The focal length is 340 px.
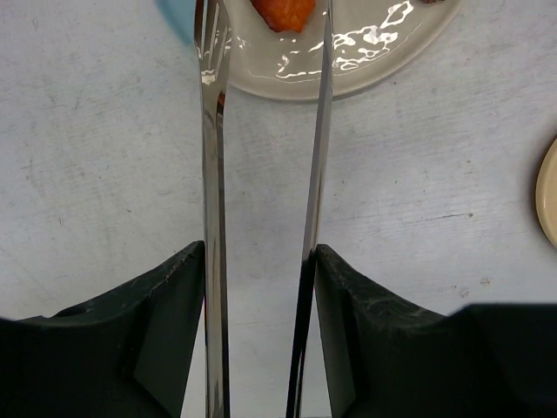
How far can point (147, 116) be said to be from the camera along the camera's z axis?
25.0 cm

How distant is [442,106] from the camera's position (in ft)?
0.69

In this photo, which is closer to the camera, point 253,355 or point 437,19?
point 437,19

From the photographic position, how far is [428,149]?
0.716ft

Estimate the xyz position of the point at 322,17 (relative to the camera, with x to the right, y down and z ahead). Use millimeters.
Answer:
(31, -118, 206)

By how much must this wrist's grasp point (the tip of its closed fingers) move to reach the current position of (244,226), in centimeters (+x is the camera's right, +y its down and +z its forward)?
(-1.5, -0.6, 10.7)

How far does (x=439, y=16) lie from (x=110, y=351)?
0.23 meters

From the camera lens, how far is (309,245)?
0.817 ft

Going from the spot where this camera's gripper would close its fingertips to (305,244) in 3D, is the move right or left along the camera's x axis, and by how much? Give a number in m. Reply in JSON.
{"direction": "right", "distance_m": 0.029}

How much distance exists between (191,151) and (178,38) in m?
0.08

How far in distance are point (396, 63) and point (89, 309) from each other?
0.20 meters

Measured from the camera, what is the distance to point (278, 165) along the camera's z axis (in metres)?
0.24

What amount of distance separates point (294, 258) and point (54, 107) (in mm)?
219

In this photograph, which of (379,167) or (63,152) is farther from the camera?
(63,152)

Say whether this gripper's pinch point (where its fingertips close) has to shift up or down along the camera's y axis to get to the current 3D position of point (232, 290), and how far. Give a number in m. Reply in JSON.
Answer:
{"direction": "down", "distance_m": 0.045}

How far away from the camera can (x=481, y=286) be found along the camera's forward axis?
23.3 cm

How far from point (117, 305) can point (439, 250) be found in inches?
8.45

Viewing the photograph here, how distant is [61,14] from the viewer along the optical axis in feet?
0.80

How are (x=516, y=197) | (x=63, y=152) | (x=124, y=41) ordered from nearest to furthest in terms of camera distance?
1. (x=516, y=197)
2. (x=124, y=41)
3. (x=63, y=152)

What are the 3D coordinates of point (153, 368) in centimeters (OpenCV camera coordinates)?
(-2.9, 3.9, 8.4)

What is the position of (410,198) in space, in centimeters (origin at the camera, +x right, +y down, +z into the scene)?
(9.3, -0.9, 22.8)

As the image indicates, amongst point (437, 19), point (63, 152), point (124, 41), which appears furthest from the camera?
point (63, 152)

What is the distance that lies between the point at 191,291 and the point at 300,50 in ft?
0.54

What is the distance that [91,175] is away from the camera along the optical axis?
0.27 m

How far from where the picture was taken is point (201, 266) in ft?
0.45

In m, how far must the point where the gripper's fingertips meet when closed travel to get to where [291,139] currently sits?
0.11

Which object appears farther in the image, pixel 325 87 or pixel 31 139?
pixel 31 139
